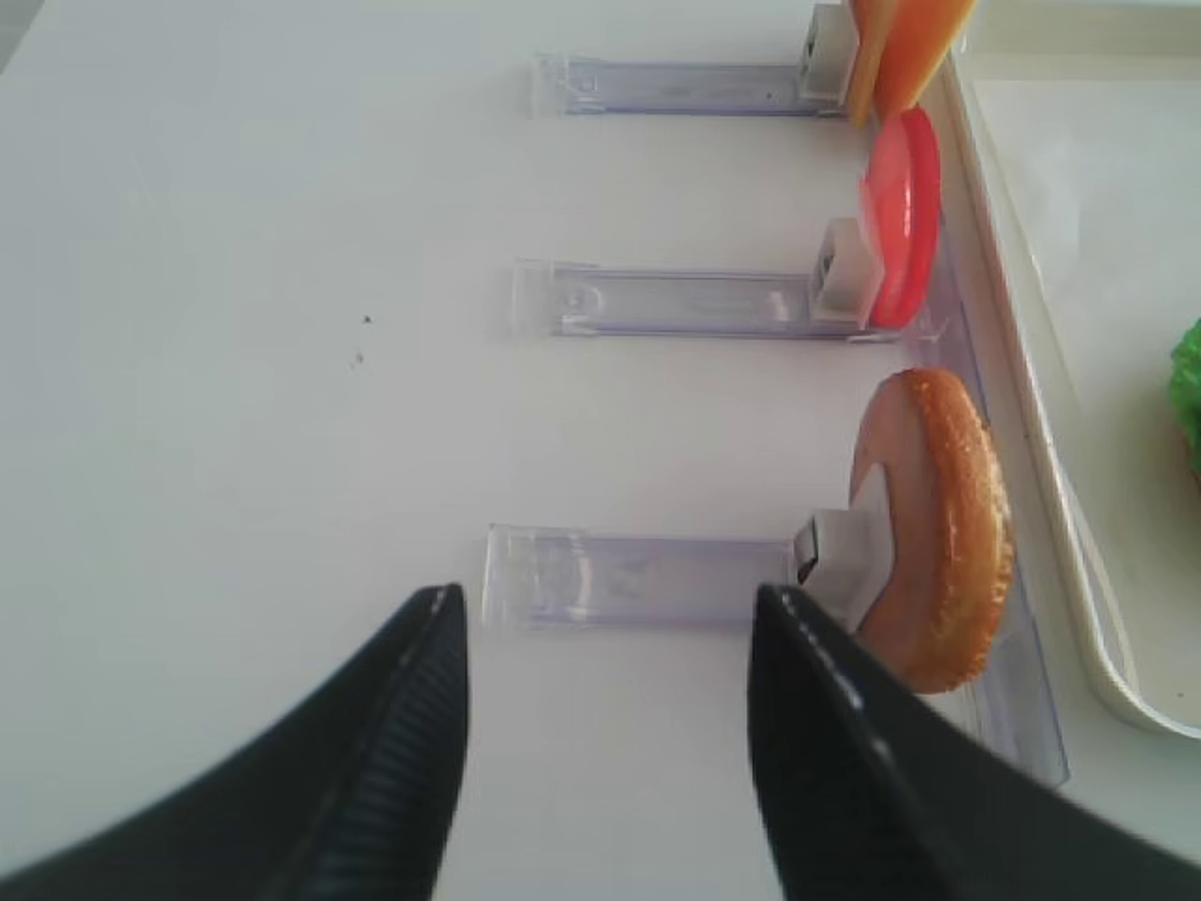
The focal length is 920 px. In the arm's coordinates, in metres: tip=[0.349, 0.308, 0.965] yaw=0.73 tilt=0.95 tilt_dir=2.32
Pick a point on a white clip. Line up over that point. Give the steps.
White clip: pixel (849, 273)
Where the gripper would land: (628, 842)
Gap right in the image ~ 0.091 m
Gap up in the image ~ 0.195 m
Image right, in the arm's axes = (cos(yaw), sin(yaw)) = (cos(0.73), sin(0.73)) = (0.745, 0.667)
Image up, in the arm's axes = (-sin(yaw), cos(yaw)) = (-0.667, 0.745)
Move = gap right * image right + gap up * image up = 0.091 * (0.745, 0.667) + 0.195 * (-0.667, 0.745) = (-0.062, 0.206) m
Goal = tip + move = (0.349, 0.308) + (-0.062, 0.206) = (0.287, 0.514) m
Distance to move = sqrt((-0.062)**2 + 0.206**2) = 0.215 m
Lined up before moving (within 0.02 m)? 0.215 >= 0.02, so no
